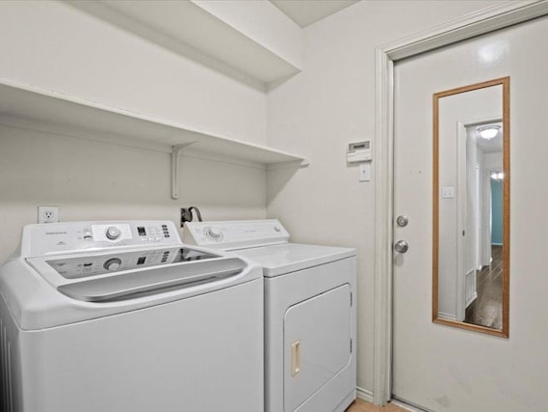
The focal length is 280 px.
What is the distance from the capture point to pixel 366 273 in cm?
177

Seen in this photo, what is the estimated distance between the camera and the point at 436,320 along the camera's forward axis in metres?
1.60

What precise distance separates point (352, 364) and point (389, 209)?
97cm

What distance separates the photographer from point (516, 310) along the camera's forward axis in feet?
4.47

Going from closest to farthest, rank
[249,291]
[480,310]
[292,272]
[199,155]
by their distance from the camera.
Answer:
[249,291] < [292,272] < [480,310] < [199,155]

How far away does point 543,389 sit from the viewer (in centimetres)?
128

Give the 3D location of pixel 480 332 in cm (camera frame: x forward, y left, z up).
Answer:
(146, -111, -68)

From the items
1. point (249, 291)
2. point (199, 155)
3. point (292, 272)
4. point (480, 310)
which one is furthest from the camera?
point (199, 155)

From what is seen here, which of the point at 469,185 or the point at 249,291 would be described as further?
the point at 469,185

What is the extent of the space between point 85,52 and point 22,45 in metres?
0.23

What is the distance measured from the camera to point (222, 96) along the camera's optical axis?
6.70 feet

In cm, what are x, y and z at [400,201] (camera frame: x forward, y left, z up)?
(175, -81, 3)

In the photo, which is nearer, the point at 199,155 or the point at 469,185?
the point at 469,185

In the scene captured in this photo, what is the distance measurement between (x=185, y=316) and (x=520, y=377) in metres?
1.66

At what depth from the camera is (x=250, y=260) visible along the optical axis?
1.25 meters

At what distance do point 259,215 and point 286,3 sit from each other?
152 centimetres

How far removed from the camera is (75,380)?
657 millimetres

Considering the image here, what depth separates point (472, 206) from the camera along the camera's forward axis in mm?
1537

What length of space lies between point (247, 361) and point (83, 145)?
4.17 feet

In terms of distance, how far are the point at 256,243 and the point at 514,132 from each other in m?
1.55

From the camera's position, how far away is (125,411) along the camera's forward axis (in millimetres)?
735

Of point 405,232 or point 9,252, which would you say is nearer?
point 9,252

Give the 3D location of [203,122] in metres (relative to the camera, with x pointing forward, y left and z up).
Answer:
(1.91, 0.47, 0.56)
